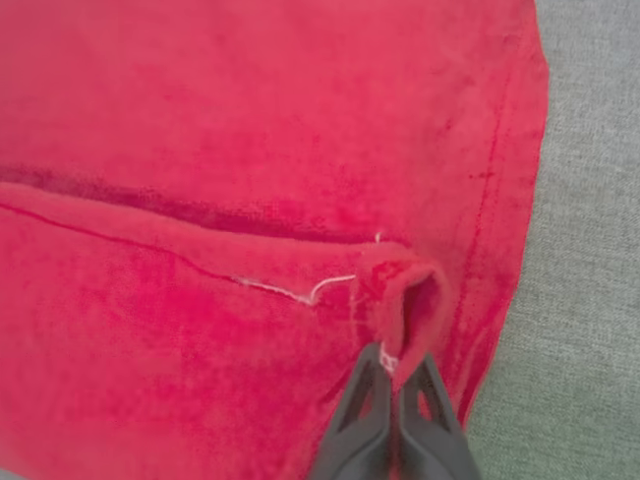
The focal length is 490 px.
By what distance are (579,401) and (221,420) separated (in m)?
0.108

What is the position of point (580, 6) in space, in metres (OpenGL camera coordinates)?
(0.110, 0.099, -0.198)

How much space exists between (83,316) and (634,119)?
20.5cm

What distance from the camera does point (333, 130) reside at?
0.185 metres

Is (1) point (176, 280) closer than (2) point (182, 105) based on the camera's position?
Yes

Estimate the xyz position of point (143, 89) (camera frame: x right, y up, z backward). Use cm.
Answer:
(-7.3, 6.2, -21.8)

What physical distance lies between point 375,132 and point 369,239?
0.043m

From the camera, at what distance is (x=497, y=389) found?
0.144 meters

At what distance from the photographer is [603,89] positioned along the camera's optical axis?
0.582 ft

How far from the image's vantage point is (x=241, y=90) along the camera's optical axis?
20.5 cm

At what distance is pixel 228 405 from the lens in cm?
14.5

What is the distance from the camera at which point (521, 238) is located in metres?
0.157

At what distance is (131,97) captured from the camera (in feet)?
0.714

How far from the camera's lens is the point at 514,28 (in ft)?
0.620

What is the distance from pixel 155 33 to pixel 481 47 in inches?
5.57

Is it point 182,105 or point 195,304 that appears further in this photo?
point 182,105

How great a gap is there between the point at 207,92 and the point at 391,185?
0.090 metres

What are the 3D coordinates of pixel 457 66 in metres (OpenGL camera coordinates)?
(0.052, 0.066, -0.184)

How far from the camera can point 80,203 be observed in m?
0.184
